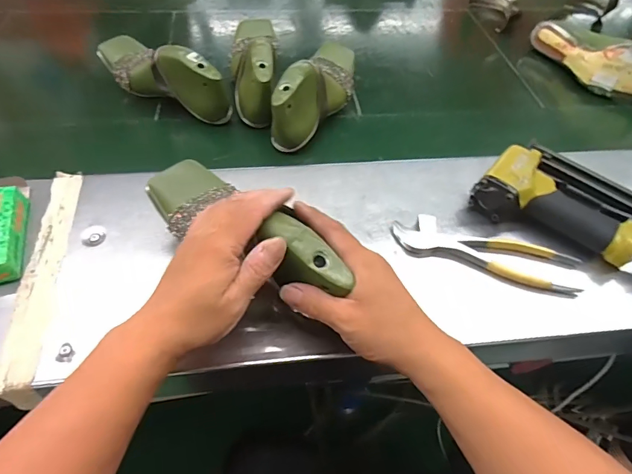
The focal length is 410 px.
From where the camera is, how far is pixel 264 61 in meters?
0.563

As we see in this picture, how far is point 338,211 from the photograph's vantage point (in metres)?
0.474

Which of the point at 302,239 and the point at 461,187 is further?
the point at 461,187

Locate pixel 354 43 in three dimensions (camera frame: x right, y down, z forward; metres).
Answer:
(0.072, -0.366, 0.780)

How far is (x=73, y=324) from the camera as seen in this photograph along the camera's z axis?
37.0 cm

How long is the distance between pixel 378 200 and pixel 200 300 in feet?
0.862

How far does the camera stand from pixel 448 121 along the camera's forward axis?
705 millimetres

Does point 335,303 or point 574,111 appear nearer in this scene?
point 335,303

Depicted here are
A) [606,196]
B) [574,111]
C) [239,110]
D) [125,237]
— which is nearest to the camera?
[125,237]

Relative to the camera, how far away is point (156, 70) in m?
0.568

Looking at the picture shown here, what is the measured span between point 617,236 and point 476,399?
10.58 inches

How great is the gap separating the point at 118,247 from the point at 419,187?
0.348 m

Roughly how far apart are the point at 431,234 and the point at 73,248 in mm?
377

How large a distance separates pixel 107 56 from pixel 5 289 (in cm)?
38.4

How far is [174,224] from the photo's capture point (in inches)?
15.23

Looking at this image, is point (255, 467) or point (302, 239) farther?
point (255, 467)

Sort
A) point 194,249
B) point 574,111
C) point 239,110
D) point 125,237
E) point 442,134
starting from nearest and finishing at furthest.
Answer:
point 194,249 → point 125,237 → point 239,110 → point 442,134 → point 574,111

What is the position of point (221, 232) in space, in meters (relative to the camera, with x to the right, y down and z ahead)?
(-0.073, -0.003, 0.313)

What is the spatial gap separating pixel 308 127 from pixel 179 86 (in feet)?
0.615

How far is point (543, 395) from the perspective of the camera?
3.502 ft

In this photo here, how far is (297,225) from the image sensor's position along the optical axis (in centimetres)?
33.9

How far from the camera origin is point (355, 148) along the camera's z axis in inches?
25.30

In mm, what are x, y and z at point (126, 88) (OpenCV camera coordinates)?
(-286, -225, 612)
